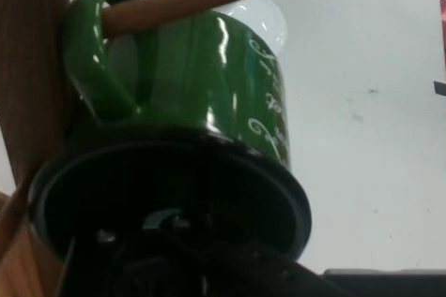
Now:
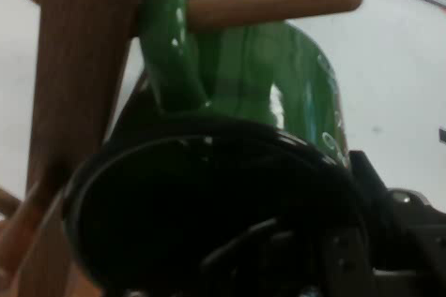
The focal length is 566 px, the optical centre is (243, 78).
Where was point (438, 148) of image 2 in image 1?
[433, 102]
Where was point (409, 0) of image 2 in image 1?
out of view
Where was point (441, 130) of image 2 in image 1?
[436, 83]
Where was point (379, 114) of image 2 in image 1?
[373, 78]
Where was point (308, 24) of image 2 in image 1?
[294, 3]
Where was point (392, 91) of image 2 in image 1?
[384, 54]
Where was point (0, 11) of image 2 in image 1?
out of view
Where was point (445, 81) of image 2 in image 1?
[434, 37]
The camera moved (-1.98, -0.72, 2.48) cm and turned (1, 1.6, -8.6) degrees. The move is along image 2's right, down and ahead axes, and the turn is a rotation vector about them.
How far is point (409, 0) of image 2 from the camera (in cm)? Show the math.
Same point in image 1: out of view, so can't triangulate
Depth ≈ 70.2 cm
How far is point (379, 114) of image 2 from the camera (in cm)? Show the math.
Same point in image 1: (373, 78)
Lens distortion: small
Without the rotation = (373, 78) rotated by (-1, -1.6, 8.6) degrees = (354, 106)
Parallax in x = 354 - 379 = -25 px
Pixels from centre = 354 - 243 = 111 px
Depth = (focal length * move right - pixels from centre * move ahead) / parallax = (566 * (-1.98) - 111 * 2.48) / (-25) = (-1120.68 - 275.28) / (-25) = -1395.96 / (-25) = 55.8 cm
